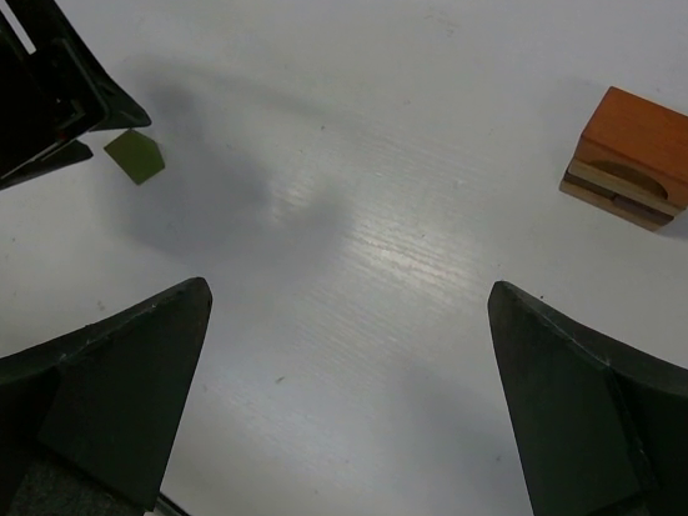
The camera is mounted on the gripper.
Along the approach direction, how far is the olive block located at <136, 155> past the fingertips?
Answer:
210 millimetres or so.
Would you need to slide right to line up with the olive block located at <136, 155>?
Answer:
Nope
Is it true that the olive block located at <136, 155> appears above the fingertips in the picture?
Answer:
Yep.
